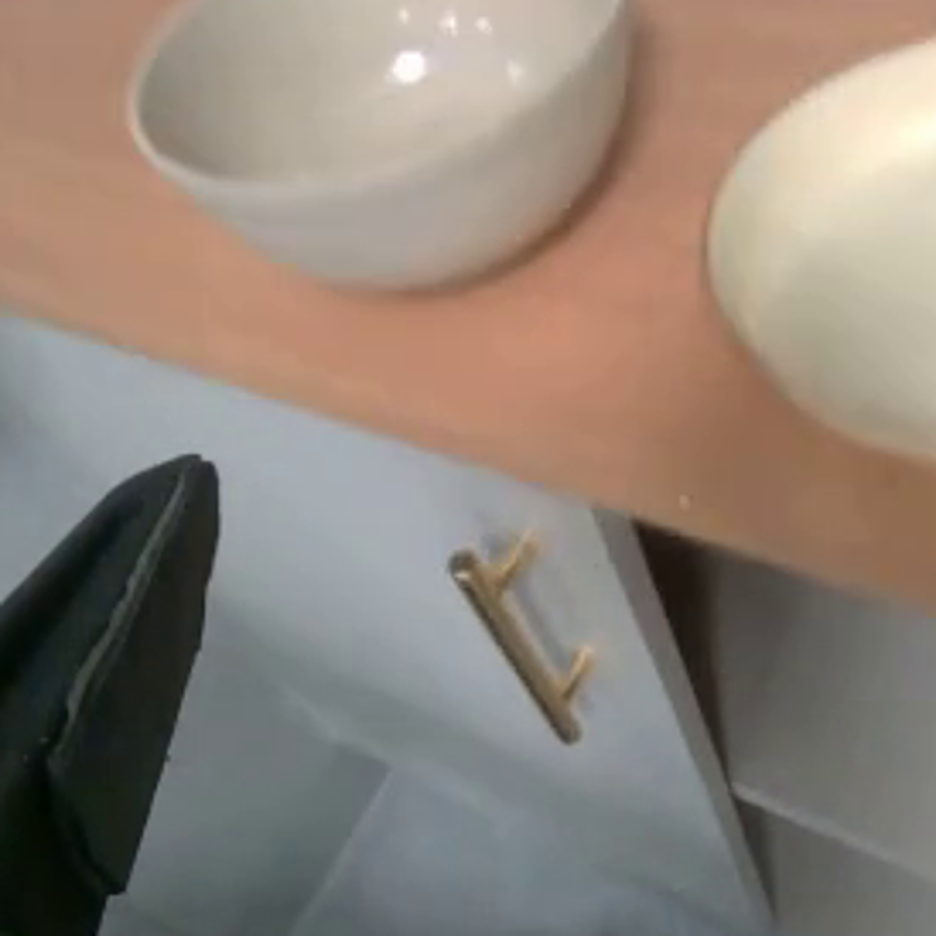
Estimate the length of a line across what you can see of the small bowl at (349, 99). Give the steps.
True size ≈ 14.6 cm
Opposite edges: (131, 99), (623, 99)
Size in the image = 623 - 131 = 492 px
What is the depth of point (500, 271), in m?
0.327
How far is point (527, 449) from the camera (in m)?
0.284
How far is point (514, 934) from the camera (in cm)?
100.3
